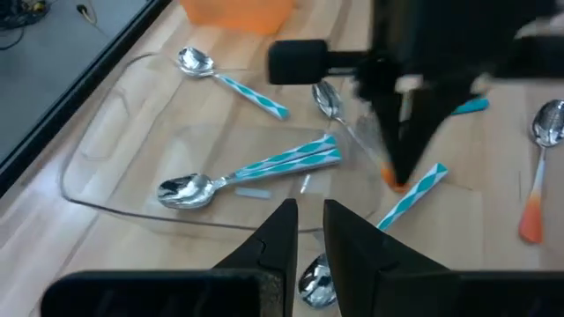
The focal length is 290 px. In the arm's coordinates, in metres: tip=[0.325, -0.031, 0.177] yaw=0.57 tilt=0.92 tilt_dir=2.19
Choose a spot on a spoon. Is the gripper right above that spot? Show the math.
Spoon: at (196, 62)
Spot straight below the gripper: (309, 285)
Error right in the picture ≈ -0.149 m
Error up in the picture ≈ 0.303 m
Picture right, in the arm's axes = (cos(yaw), sin(yaw)) = (cos(0.57), sin(0.57)) = (0.842, 0.540)
Picture up, in the arm's axes = (-sin(yaw), cos(yaw)) = (-0.540, 0.842)
Move = error right × picture right + error up × picture up = -0.149 × (0.842, 0.540) + 0.303 × (-0.540, 0.842) = (-0.289, 0.175) m
Target = tip + move = (0.325, -0.031) + (-0.289, 0.175) = (0.036, 0.144) m
Length of the move = √((-0.289)² + 0.175²) = 0.338 m
Lined up (within 0.02 m)? 0.338 ≥ 0.02, so no
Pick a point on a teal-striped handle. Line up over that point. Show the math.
Teal-striped handle: at (273, 106)
Spot straight below the gripper: (309, 285)
Error right in the picture ≈ -0.036 m
Error up in the picture ≈ 0.217 m
Picture right, in the arm's axes = (cos(yaw), sin(yaw)) = (cos(0.57), sin(0.57)) = (0.842, 0.540)
Picture up, in the arm's axes = (-sin(yaw), cos(yaw)) = (-0.540, 0.842)
Move = error right × picture right + error up × picture up = -0.036 × (0.842, 0.540) + 0.217 × (-0.540, 0.842) = (-0.147, 0.163) m
Target = tip + move = (0.325, -0.031) + (-0.147, 0.163) = (0.178, 0.132) m
Length of the move = √((-0.147)² + 0.163²) = 0.219 m
Lined up before moving (within 0.02 m)? 0.219 ≥ 0.02, so no
